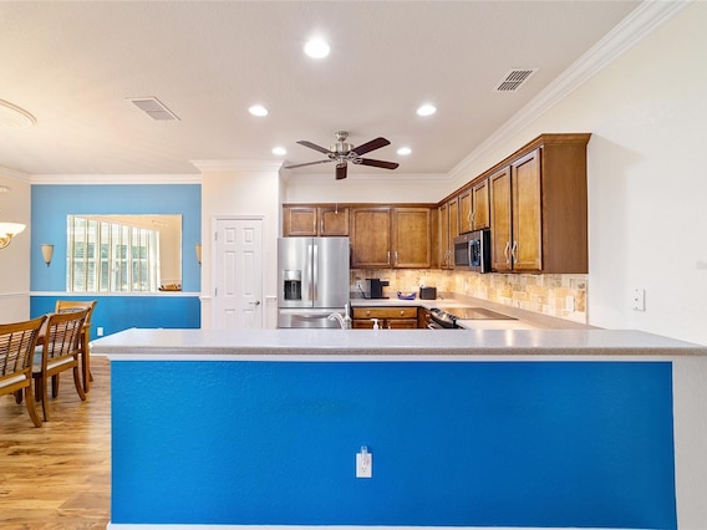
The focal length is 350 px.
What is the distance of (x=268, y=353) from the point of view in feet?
5.09

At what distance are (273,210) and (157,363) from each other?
3.12 m

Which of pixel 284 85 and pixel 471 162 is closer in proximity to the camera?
pixel 284 85

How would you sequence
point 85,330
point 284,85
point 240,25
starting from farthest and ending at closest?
point 85,330 > point 284,85 > point 240,25

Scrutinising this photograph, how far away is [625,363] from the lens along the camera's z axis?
64.1 inches

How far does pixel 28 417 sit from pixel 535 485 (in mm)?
3981

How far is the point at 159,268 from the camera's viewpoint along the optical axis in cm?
522

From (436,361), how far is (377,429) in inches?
16.6

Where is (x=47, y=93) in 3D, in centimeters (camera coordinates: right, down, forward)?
(-238, -133, 263)

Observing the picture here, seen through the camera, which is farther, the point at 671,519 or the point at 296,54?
the point at 296,54

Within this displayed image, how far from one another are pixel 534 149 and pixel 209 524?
282cm

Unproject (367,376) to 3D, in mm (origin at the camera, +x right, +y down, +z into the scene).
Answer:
(64, 518, 1627)

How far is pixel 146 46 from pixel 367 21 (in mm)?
1357

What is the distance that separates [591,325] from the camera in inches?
91.0

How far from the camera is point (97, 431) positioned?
2.79m

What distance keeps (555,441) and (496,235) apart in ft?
5.52

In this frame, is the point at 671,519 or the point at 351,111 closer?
the point at 671,519

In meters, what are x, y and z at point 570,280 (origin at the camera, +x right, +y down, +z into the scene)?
(1.54, 0.11, 2.54)

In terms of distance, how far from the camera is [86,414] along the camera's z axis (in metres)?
3.09

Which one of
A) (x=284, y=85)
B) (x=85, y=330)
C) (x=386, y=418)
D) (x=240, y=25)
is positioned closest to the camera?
(x=386, y=418)

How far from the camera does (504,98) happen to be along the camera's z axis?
9.22 ft

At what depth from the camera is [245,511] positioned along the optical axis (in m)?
1.62

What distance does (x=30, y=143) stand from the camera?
3726 mm
